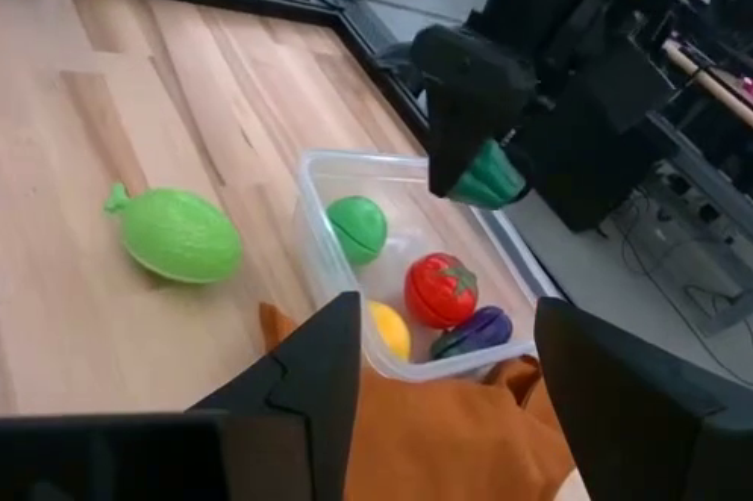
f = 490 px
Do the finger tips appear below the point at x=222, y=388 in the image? No.
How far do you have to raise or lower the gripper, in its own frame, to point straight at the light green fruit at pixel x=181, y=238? Move the gripper 45 millimeters down.
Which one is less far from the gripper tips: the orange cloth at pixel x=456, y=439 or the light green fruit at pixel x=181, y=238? The nearer one: the orange cloth.
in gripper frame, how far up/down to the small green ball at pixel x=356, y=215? It's 53 millimeters down in the gripper's frame.
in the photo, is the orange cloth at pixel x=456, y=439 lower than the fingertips Yes.
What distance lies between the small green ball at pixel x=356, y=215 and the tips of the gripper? Around 239 millimeters, I'd say.
